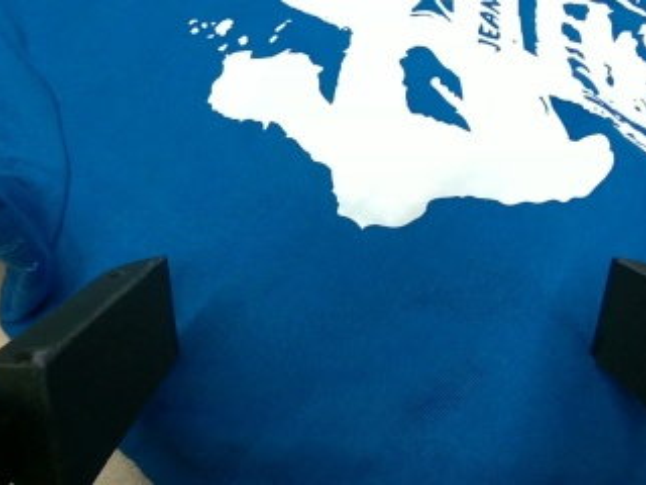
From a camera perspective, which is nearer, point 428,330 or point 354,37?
point 428,330

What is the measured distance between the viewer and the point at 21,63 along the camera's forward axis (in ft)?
0.463

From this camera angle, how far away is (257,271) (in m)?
0.093

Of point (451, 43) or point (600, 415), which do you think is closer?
point (600, 415)

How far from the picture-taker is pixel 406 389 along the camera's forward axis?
3.18 inches

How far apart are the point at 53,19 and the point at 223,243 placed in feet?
0.379

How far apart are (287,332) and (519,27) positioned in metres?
0.126

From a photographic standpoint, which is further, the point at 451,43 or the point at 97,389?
the point at 451,43

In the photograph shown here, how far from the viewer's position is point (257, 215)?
0.100 meters

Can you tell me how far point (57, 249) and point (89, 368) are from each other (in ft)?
0.158

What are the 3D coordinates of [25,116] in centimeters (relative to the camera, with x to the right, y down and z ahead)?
(-7.9, -3.3, 11.9)

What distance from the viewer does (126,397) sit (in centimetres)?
7.0

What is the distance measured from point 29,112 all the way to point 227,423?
10.1 centimetres

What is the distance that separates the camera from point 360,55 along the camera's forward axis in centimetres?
13.7

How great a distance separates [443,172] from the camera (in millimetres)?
115

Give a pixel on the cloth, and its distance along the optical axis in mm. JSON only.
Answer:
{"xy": [382, 334], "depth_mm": 86}

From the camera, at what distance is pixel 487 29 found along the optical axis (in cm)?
14.0

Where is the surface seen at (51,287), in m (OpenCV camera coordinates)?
(-0.056, 0.009, 0.094)
